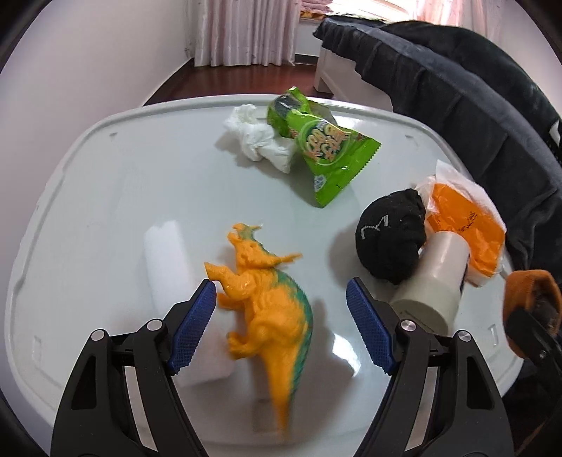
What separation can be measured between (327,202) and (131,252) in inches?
6.93

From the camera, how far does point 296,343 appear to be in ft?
0.318

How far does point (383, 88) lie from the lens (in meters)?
0.470

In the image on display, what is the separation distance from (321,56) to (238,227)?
1375 millimetres

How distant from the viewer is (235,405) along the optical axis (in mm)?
98

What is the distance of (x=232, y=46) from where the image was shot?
1.206 meters

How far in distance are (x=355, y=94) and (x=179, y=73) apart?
1.272 metres

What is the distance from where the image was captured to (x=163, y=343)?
64mm

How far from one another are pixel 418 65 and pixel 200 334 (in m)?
0.565

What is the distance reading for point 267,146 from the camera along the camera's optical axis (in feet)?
0.616

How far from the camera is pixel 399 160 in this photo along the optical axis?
0.786ft

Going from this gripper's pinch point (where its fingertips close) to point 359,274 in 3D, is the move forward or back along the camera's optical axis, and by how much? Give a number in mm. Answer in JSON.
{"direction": "forward", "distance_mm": 26}

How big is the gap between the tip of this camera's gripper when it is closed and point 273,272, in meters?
0.015

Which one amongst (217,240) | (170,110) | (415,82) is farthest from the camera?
(415,82)

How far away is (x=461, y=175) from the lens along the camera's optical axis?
174 mm

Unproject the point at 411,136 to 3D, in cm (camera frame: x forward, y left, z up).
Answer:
(28.1, -20.9, 14.9)

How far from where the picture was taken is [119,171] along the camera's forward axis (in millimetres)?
191

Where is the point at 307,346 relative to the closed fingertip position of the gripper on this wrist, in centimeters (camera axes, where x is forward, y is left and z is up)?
(-2.9, -1.3, -2.7)

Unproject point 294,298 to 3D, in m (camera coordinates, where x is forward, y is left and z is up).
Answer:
(0.110, -0.006, -0.037)

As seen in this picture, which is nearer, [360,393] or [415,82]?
[360,393]

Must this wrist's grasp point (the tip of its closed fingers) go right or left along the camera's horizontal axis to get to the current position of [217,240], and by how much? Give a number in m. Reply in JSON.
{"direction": "left", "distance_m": 0.050}

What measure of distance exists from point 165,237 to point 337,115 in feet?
0.912

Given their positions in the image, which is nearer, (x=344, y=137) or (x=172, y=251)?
(x=172, y=251)

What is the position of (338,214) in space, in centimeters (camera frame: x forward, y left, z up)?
(18.5, -4.9, 1.2)

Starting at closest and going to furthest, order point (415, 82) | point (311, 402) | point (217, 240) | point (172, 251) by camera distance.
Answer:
point (311, 402) < point (172, 251) < point (217, 240) < point (415, 82)

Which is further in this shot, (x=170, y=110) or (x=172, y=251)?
(x=170, y=110)

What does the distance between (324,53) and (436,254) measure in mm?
1325
